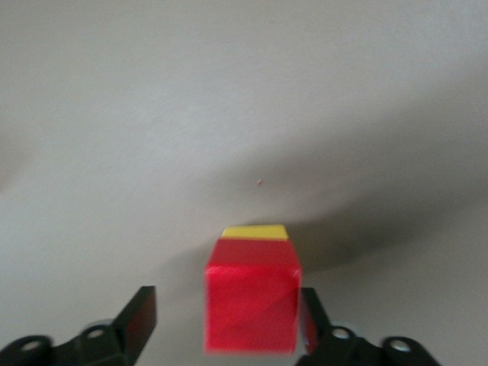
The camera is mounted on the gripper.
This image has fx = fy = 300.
Forward distance along the approach axis, fingertips to the yellow block located at [261, 232]?
(A) 4 cm
(B) 7 cm
(C) 12 cm
(D) 2 cm
B
is the red block located at [253, 276] more right than the gripper fingers
(A) No
(B) Yes
B
If the jaws kept going straight ahead, would they pass within 1.5 cm of the yellow block located at [261, 232]?
(A) Yes
(B) No
B
